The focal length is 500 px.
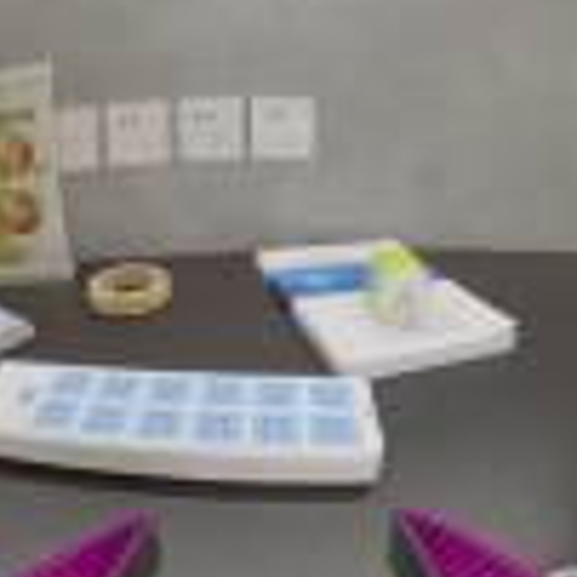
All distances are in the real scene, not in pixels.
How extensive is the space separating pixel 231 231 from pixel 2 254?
1.137 ft

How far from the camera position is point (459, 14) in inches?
25.86

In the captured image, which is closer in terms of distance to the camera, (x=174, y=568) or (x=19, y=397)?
(x=174, y=568)

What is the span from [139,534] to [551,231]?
35.05 inches

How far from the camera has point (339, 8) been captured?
63.5 cm

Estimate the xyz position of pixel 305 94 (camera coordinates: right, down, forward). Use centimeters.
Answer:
(2.7, -27.9, 67.9)

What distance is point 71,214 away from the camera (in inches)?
27.27

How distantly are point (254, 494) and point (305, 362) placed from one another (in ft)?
0.582

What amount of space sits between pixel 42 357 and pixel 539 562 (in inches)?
19.38

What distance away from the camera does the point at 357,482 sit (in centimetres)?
33.5

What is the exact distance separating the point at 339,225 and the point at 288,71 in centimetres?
24.6

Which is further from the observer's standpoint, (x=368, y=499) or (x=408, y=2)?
(x=408, y=2)

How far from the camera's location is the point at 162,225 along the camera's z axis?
2.371 feet

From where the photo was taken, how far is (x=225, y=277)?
0.677 metres

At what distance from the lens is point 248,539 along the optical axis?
0.946 feet

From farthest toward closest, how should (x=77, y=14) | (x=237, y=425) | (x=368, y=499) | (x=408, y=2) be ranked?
(x=408, y=2) → (x=77, y=14) → (x=237, y=425) → (x=368, y=499)

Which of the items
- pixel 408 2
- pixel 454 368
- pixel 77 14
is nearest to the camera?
pixel 454 368

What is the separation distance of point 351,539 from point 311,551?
28 mm

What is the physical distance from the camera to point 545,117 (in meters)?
0.740

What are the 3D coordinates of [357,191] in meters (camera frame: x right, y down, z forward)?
(0.105, -0.148, 0.747)

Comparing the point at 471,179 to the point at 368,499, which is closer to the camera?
the point at 368,499

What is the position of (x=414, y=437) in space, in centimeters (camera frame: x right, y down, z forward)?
(10.3, 11.9, 38.5)

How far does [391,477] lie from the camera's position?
344mm
